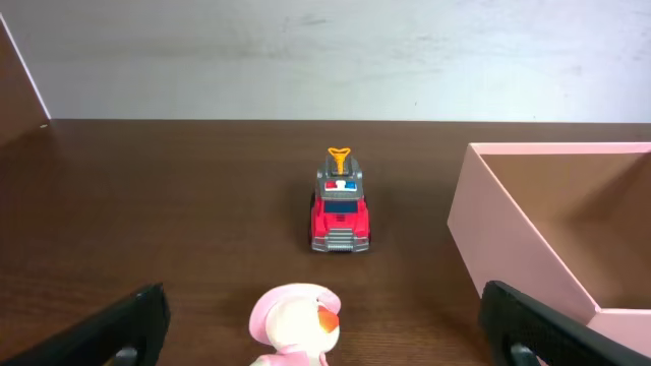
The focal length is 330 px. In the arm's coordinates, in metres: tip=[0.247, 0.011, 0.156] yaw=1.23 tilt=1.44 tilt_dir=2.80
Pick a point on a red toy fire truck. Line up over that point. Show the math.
Red toy fire truck: at (340, 225)
Where the gripper would land: below the picture
Offset right in the picture ≈ 0.014 m
Offset up in the picture ≈ 0.188 m
Picture right, in the arm's axes = (cos(yaw), sin(yaw)) = (cos(1.23), sin(1.23)) = (0.334, 0.942)
Picture up, in the arm's axes = (-sin(yaw), cos(yaw)) = (-0.942, 0.334)
Move = offset right · picture right + offset up · picture up = 0.014 · (0.334, 0.942) + 0.188 · (-0.942, 0.334) = (-0.172, 0.076) m
Goal = tip + move = (0.247, 0.011) + (-0.172, 0.076) = (0.075, 0.087) m
Length of the move = √((-0.172)² + 0.076²) = 0.188 m
Lined up before moving (within 0.02 m)? 0.188 ≥ 0.02, so no
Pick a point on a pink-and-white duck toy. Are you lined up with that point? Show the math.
Pink-and-white duck toy: at (295, 319)
Where the gripper would land: below the picture
Offset right in the picture ≈ -0.020 m
Offset up in the picture ≈ 0.079 m
Picture right, in the arm's axes = (cos(yaw), sin(yaw)) = (cos(1.23), sin(1.23)) = (0.334, 0.942)
Picture up, in the arm's axes = (-sin(yaw), cos(yaw)) = (-0.942, 0.334)
Move = offset right · picture right + offset up · picture up = -0.020 · (0.334, 0.942) + 0.079 · (-0.942, 0.334) = (-0.081, 0.008) m
Goal = tip + move = (0.247, 0.011) + (-0.081, 0.008) = (0.166, 0.019) m
Length of the move = √((-0.081)² + 0.008²) = 0.081 m
Lined up (within 0.02 m)? 0.081 ≥ 0.02, so no
